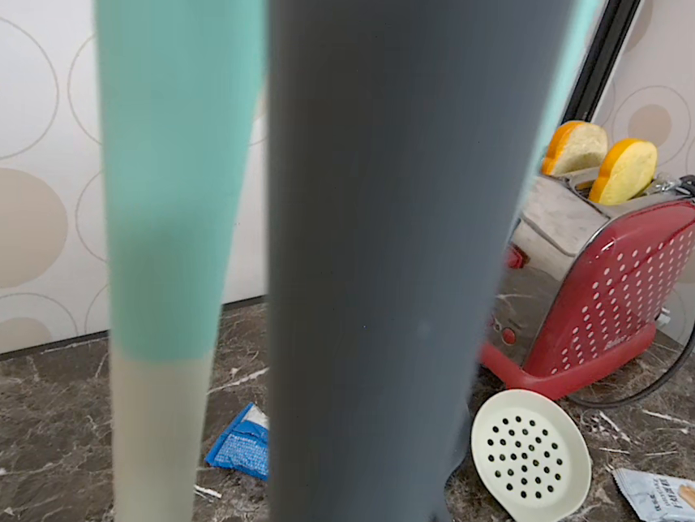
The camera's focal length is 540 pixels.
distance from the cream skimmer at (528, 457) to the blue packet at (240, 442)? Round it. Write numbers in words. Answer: Twenty-five centimetres
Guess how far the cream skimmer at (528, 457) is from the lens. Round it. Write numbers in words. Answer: Forty-eight centimetres
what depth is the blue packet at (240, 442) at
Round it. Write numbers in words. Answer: Forty-two centimetres
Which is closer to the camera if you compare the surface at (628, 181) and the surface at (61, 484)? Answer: The surface at (61, 484)
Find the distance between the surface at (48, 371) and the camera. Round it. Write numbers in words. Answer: Forty-six centimetres
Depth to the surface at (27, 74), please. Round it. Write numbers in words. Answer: Forty-two centimetres
